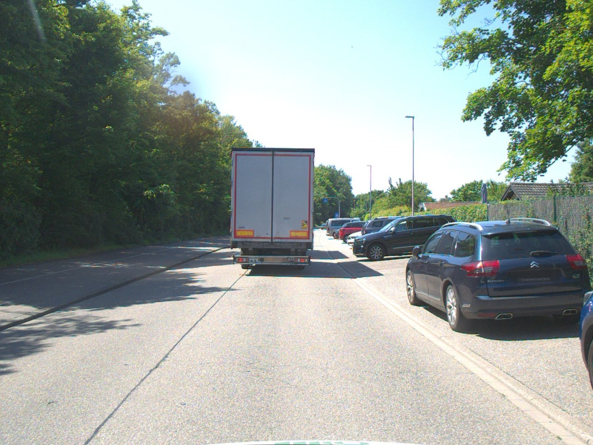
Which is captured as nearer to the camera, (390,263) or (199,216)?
(390,263)

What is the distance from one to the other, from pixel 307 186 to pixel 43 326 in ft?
37.9

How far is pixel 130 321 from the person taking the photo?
9.76m

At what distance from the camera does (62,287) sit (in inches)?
584

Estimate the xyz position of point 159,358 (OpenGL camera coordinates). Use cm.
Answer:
(-156, -148, -682)

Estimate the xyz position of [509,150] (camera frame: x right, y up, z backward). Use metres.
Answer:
(6.51, 2.10, -18.38)

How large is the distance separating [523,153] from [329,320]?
1051 cm

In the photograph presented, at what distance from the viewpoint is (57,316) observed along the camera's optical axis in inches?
435

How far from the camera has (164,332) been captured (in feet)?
28.4

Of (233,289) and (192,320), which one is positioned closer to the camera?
(192,320)

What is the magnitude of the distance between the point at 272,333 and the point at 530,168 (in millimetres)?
10946

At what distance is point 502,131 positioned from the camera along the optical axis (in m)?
19.9

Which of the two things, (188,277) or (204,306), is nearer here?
(204,306)

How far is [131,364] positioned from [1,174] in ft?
59.8

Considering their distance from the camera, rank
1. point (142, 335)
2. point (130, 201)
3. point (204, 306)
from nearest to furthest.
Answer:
point (142, 335), point (204, 306), point (130, 201)

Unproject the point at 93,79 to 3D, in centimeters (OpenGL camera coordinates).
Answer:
(-857, 573, -2508)

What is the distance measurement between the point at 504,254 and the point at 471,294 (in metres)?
0.68

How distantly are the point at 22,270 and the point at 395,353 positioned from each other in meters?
14.8

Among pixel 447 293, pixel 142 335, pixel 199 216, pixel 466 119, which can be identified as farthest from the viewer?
pixel 199 216

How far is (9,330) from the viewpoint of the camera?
959cm

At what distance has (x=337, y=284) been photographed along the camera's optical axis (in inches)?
613

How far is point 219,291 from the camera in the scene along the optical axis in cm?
1378

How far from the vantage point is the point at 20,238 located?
2137 centimetres
